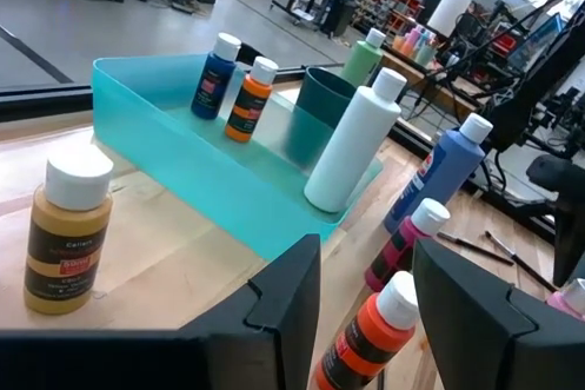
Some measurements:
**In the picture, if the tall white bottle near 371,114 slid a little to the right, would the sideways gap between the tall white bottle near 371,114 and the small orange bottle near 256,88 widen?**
yes

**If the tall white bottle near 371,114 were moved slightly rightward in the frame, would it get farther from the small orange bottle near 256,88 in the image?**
yes

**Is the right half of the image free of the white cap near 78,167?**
yes

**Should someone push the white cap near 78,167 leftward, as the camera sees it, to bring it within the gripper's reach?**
no

